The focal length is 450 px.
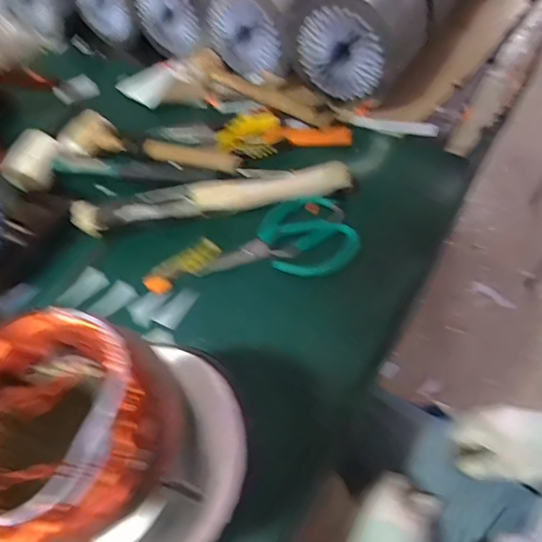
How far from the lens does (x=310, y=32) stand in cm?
60.1

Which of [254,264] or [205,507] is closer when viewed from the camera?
[205,507]

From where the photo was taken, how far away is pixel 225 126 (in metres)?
0.669

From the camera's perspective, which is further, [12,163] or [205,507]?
[12,163]

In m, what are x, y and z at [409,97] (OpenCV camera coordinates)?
(0.207, -0.260, 0.669)

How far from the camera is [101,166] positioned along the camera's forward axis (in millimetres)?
623

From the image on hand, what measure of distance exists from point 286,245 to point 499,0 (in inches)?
23.63

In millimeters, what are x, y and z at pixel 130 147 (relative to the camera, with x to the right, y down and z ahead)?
(-200, -175, 637)

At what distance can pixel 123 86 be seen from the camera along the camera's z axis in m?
0.756

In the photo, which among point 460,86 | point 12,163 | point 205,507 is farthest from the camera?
point 460,86

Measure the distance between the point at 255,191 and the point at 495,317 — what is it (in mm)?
1007

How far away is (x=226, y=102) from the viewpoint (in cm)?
71.2

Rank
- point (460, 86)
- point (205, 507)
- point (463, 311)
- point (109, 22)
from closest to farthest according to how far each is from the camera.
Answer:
point (205, 507)
point (460, 86)
point (109, 22)
point (463, 311)

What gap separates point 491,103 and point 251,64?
1.188 ft

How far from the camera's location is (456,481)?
20.80 inches

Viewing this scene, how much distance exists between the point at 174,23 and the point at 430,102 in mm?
437

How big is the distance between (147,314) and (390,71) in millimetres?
469

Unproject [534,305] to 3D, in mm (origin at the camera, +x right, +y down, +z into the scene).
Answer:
(737, 95, 1254)

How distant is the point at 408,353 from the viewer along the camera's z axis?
122.3cm

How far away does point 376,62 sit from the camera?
582mm

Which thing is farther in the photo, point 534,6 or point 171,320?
point 534,6

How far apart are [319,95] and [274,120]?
10.0 centimetres

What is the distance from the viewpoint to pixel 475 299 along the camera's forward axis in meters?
1.294
